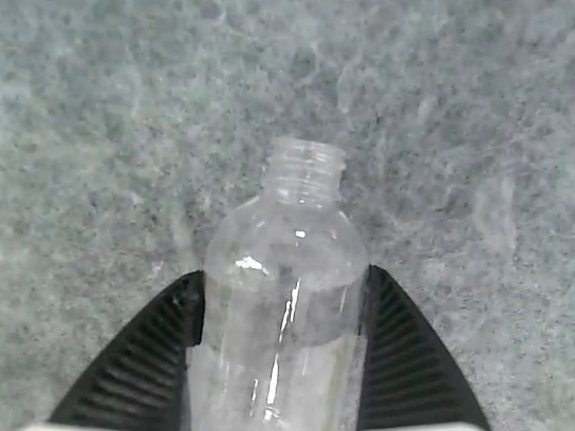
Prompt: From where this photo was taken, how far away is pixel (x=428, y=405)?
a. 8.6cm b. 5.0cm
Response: a

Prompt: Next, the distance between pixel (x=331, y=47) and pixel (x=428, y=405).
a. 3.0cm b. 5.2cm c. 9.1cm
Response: c

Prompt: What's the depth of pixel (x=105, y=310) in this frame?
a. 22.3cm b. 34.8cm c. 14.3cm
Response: c

